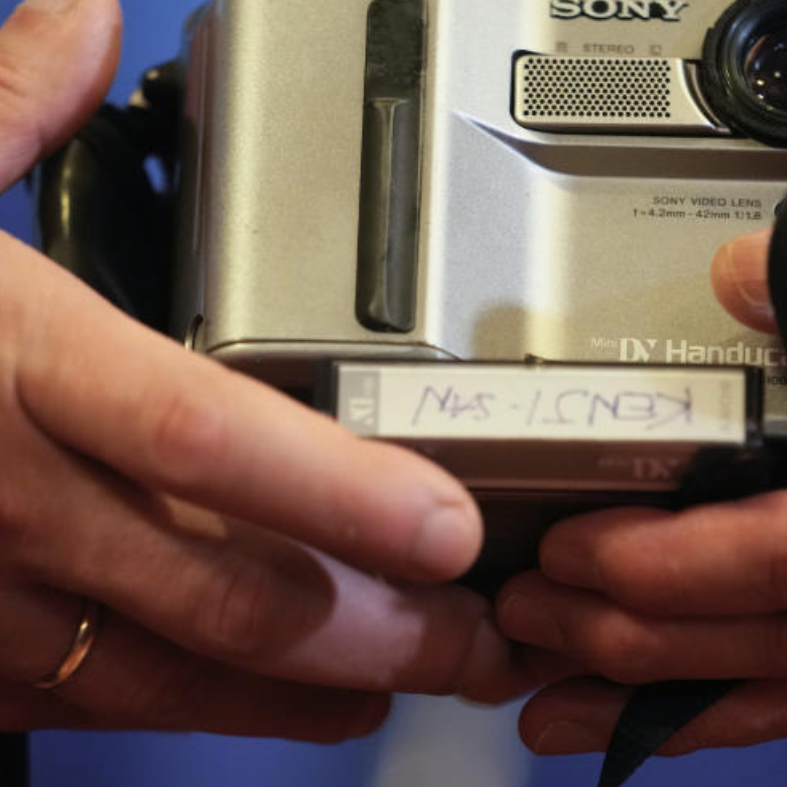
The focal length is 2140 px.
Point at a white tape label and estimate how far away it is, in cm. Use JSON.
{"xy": [545, 401], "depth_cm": 34.5}
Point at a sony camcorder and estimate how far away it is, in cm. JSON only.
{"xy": [507, 201], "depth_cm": 39.7}
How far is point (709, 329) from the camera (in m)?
0.40
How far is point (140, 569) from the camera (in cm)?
36.2
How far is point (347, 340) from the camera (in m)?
0.38
